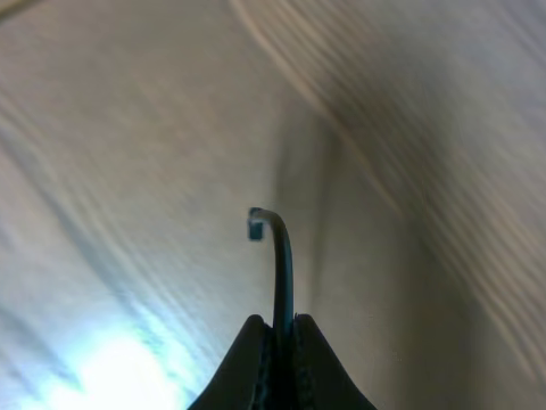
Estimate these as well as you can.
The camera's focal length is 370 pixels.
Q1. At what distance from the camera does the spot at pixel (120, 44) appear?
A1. 27.2 cm or so.

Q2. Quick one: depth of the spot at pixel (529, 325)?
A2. It's about 28.1 cm away.

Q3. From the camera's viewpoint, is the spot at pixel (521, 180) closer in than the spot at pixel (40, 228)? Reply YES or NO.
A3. NO

